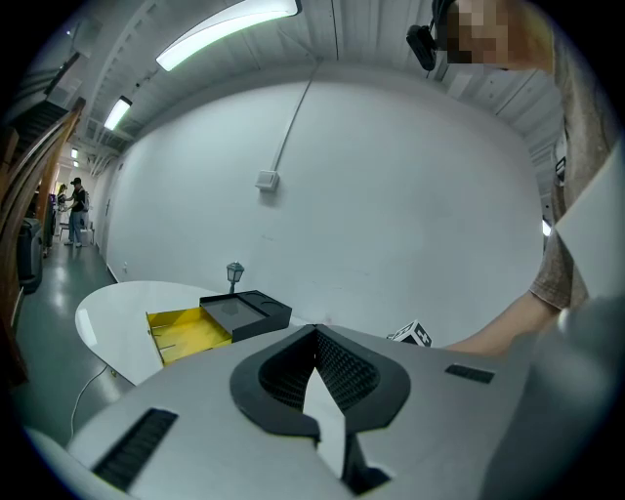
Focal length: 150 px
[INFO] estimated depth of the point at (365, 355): 0.06 m
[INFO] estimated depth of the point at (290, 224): 0.64 m
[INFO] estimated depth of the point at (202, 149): 0.78 m
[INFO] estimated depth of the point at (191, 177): 0.78 m
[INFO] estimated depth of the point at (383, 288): 0.57 m
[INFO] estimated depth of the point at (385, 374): 0.05 m
